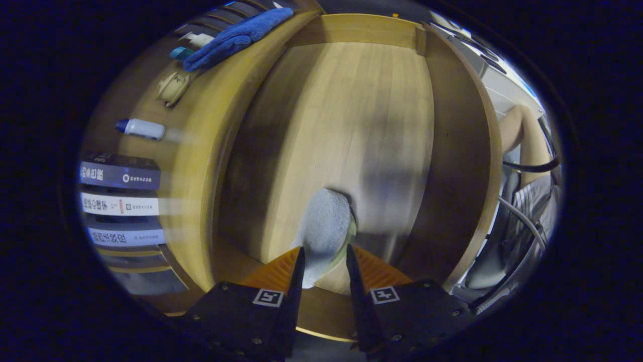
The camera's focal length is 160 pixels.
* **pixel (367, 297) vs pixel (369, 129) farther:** pixel (369, 129)
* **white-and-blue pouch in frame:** no
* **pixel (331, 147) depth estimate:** 0.209 m
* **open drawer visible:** yes
